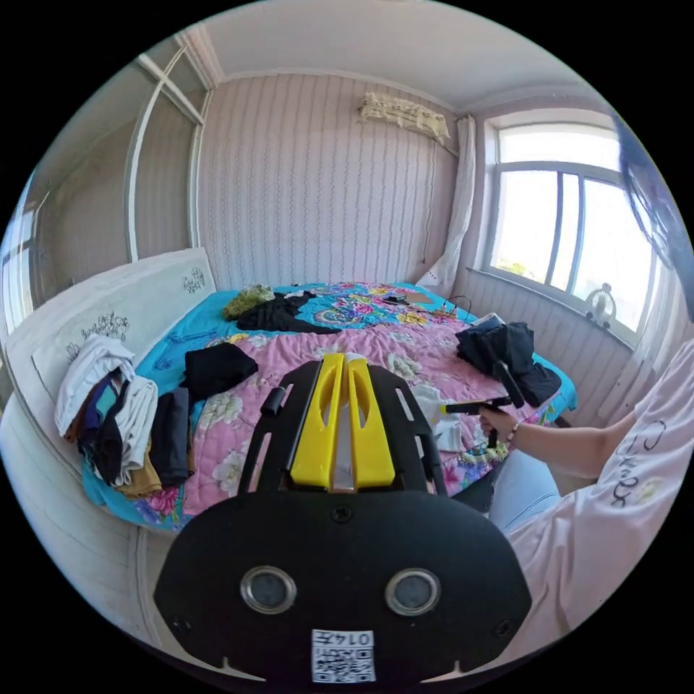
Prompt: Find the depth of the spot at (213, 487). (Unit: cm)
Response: 45.1

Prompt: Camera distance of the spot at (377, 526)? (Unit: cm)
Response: 4.3

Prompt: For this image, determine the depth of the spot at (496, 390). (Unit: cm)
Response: 89.4

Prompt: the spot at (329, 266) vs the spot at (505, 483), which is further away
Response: spot at (329, 266)

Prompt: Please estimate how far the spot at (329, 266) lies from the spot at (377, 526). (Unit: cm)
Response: 276.0

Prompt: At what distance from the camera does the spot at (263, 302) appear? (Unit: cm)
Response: 169.8

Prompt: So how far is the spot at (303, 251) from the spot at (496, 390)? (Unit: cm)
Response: 246.1

